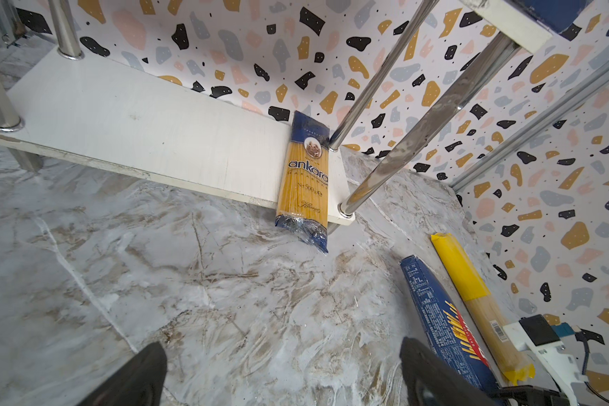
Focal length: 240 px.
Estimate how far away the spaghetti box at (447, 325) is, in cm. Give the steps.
Real span ≈ 6.0 cm
Opposite edges: (427, 337), (462, 317)
Span in the image = √((462 - 427)² + (337 - 317)²) = 40 px
Distance from the camera = focal length · real span / span in the image = 240 · 6.0 / 40 = 36.0 cm
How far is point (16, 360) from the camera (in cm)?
22.5
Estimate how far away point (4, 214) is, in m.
0.279
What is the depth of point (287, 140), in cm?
45.8
